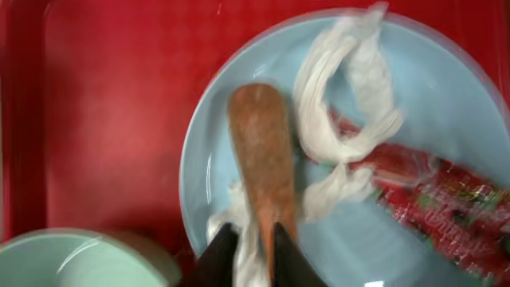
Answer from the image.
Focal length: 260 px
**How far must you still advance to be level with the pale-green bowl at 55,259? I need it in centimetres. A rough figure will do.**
3 cm.

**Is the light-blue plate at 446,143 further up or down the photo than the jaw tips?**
Up.

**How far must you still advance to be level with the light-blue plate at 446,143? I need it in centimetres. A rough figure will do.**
7 cm.

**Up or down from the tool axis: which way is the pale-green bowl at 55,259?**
Down.

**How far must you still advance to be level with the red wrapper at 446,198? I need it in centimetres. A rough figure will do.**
4 cm.

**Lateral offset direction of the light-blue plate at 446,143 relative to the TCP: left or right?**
Right.

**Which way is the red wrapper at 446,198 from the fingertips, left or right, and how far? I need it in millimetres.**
107 mm to the right.

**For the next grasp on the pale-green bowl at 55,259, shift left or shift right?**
Left.

